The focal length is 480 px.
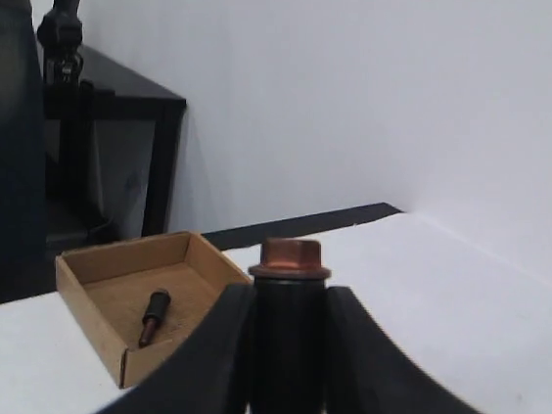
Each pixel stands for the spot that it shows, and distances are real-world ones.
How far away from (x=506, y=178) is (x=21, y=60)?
92.0cm

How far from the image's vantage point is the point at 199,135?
140.8 cm

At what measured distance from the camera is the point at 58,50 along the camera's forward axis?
3.842ft

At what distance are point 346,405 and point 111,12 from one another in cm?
192.4

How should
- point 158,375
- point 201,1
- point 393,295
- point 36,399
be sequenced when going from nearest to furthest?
point 158,375 < point 36,399 < point 393,295 < point 201,1

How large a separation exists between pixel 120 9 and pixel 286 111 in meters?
0.93

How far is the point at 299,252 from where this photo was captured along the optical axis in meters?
0.11

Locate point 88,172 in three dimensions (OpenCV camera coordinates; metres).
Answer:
(-0.790, -0.145, 2.057)

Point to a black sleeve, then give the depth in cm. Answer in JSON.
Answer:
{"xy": [284, 354], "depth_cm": 10.7}

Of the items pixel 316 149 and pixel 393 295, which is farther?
pixel 316 149

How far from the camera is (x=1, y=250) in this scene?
3.524 ft

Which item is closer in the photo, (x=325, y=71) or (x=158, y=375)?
(x=158, y=375)

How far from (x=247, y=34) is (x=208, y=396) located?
1198 mm

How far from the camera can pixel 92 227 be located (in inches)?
78.80

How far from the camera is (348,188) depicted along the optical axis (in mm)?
1004

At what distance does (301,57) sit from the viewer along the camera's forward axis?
41.39 inches

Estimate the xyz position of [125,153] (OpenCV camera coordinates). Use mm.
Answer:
(-534, -192, 1726)

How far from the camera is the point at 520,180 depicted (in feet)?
2.45
